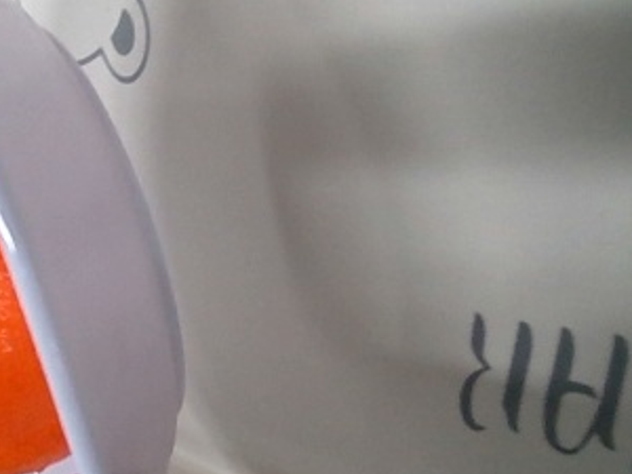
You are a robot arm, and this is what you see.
The picture puts pixel (550, 253) at a depth of 18.2cm.
The distance separating the tray at (515, 95) and pixel (300, 439) is roughly 13.2cm.
As far as I can tell, the tray at (515, 95) is 17.9cm from the camera.
The distance from the camera to pixel (441, 76) is 19.1cm.
Measured in 3D, the distance from pixel (424, 468) to pixel (574, 64) is 11.2cm.
Measured from the camera, pixel (392, 196) is 20.9cm away.
